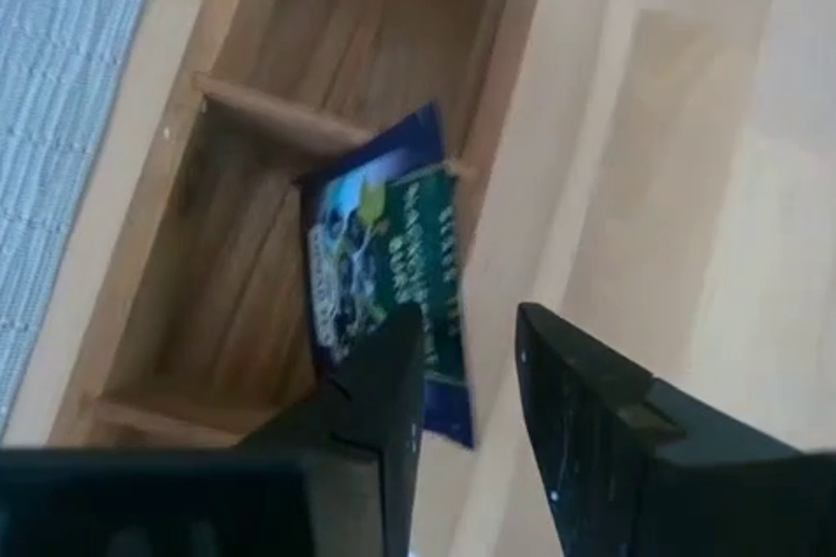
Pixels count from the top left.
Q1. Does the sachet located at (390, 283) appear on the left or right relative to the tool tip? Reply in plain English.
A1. Looks like left.

